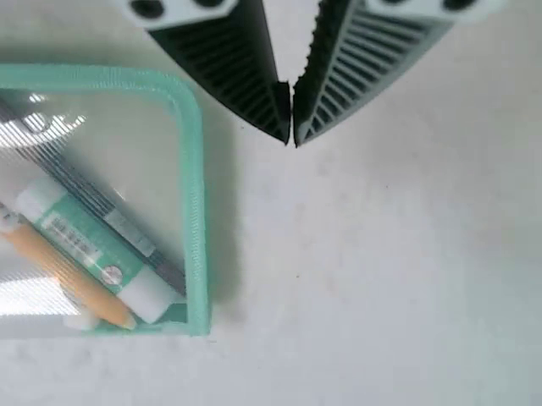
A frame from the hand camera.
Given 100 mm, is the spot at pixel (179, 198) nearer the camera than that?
nope
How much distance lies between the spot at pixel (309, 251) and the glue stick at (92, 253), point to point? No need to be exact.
126 mm
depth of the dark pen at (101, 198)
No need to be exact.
222 mm
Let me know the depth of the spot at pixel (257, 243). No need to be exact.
232 mm
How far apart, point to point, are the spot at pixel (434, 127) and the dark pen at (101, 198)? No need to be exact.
200 mm
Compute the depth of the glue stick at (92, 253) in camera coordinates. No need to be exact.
218 mm
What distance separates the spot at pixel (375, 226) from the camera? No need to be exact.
236 mm
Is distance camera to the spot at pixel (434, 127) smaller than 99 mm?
nope
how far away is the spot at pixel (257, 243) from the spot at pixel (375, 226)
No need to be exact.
73 mm
